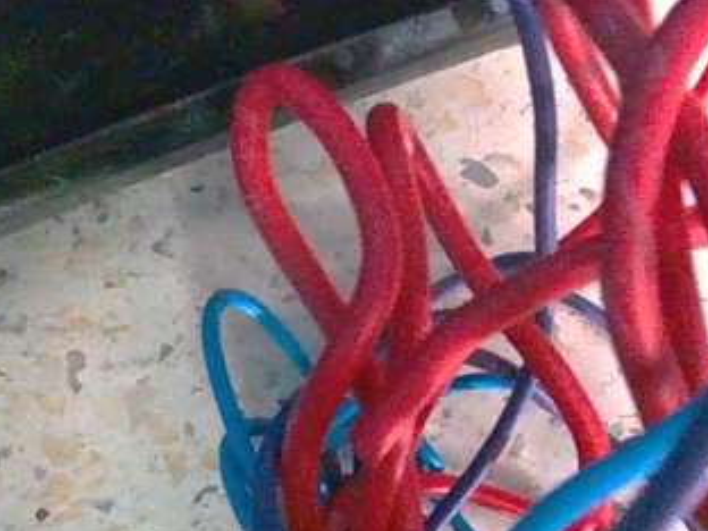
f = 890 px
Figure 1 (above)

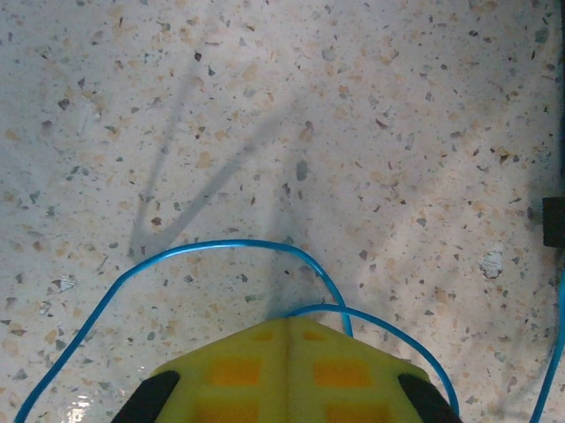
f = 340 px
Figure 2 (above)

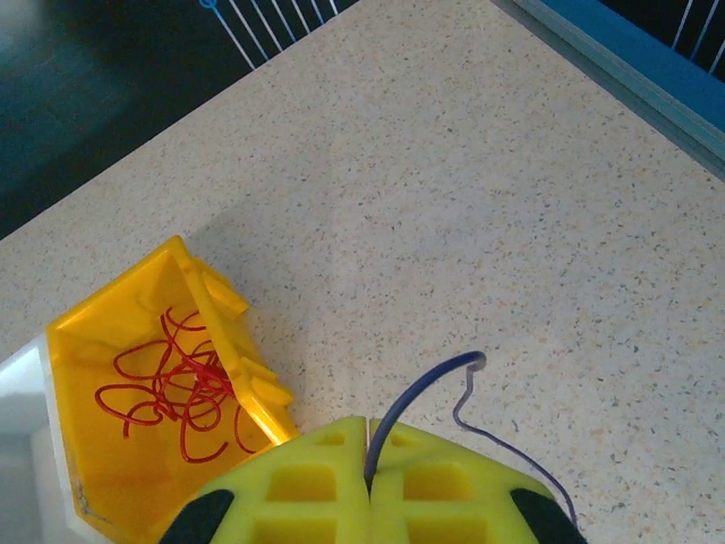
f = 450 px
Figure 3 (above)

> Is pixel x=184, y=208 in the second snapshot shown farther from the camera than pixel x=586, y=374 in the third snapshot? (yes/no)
No
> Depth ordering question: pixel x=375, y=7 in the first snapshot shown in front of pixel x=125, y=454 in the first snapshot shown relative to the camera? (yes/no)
Yes
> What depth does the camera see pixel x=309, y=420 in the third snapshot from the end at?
Approx. 6.7 centimetres
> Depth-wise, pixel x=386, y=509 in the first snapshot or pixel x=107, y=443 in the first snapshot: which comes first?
Pixel x=386, y=509 in the first snapshot
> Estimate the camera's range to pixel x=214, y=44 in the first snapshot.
Approx. 7.4 centimetres
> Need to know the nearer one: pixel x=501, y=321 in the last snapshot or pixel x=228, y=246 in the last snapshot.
Pixel x=501, y=321 in the last snapshot
